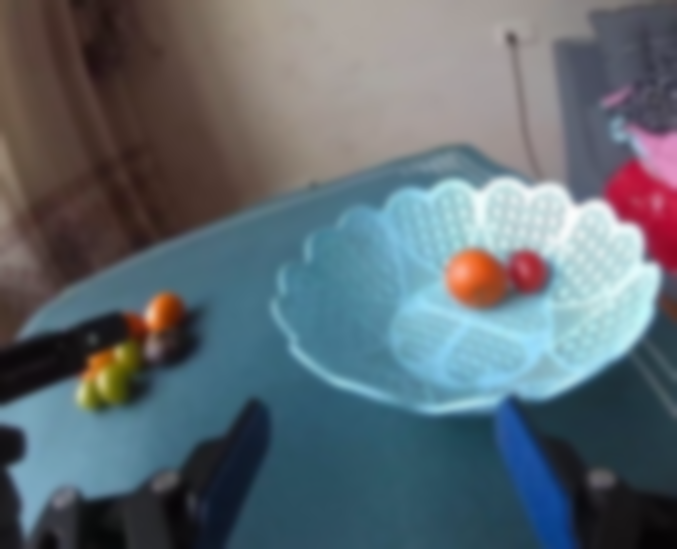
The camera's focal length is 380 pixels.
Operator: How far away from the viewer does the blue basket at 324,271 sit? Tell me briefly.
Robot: I'd estimate 258 mm.
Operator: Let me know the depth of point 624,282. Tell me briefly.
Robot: Around 168 mm.
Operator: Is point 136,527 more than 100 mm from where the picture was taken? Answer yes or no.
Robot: no
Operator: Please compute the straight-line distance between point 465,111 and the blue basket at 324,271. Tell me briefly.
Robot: It comes to 1402 mm.
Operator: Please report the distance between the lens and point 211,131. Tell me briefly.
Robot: Estimated at 1373 mm.
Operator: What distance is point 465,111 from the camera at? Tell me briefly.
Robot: Around 1385 mm.
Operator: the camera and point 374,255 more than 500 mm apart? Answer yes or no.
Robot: no
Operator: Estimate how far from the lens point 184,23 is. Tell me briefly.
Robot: Roughly 1148 mm from the viewpoint.
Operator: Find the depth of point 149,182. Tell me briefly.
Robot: Close to 1354 mm.
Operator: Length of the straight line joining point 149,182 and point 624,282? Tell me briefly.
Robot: Looks like 1539 mm.
